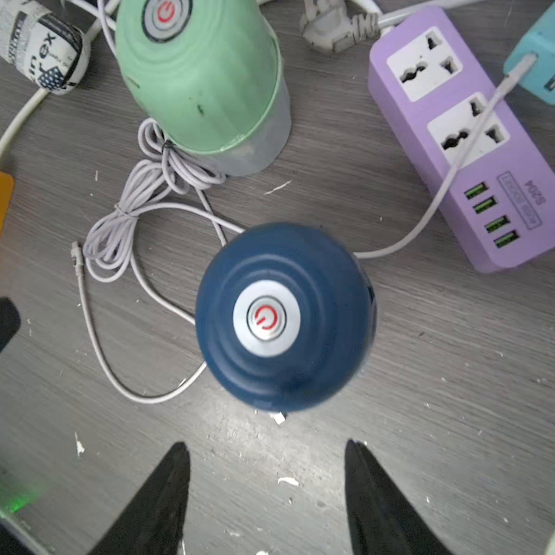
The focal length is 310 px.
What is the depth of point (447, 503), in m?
0.206
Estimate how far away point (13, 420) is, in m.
0.327
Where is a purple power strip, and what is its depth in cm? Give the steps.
Position in the image: (512, 214)
Endpoints: (391, 32), (537, 255)
Span in the image = √((537 - 391)² + (255 - 32)²) = 267 px
Real span ≈ 15.5 cm
Depth = focal length · real span / span in the image = 310 · 15.5 / 267 = 18.0 cm
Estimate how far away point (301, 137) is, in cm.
24.8
